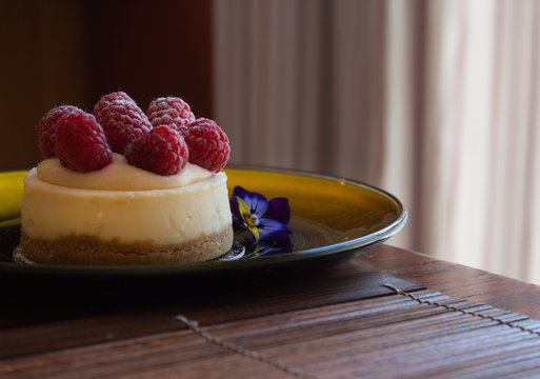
> does the camera sit more than 90cm from the cheesecake base
Return a boolean.
False
> what depth is the cheesecake top layer at
Answer in a sentence.
The distance between the camera and the cheesecake top layer comes out to 39.0cm.
> Next, the distance between the raspberry at 159,152 and the cheesecake base at 123,250. Answer in a sentence.
The Euclidean distance from the raspberry at 159,152 to the cheesecake base at 123,250 measures 3.6cm.
> the depth at the raspberry at 159,152? Answer in a sentence.
Along the camera's viewing axis, the raspberry at 159,152 is 38.5cm out.
> How far from the purple pansy flower at 261,216 is the cheesecake top layer at 119,176? Answer in a sentence.
The actual distance between the cheesecake top layer at 119,176 and the purple pansy flower at 261,216 is close to 7.0cm.
